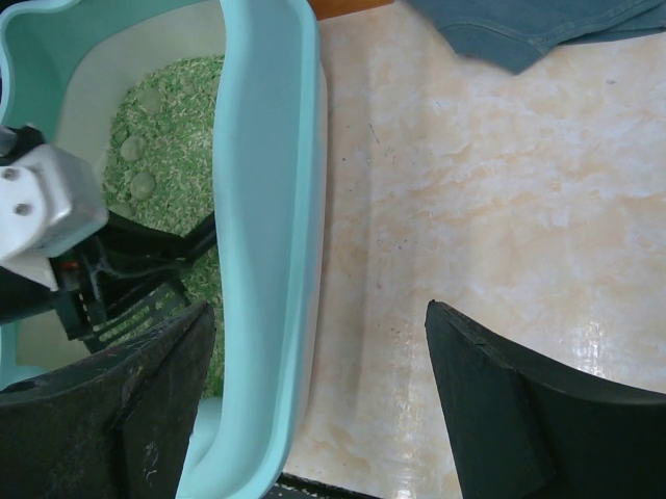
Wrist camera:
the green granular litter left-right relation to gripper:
left
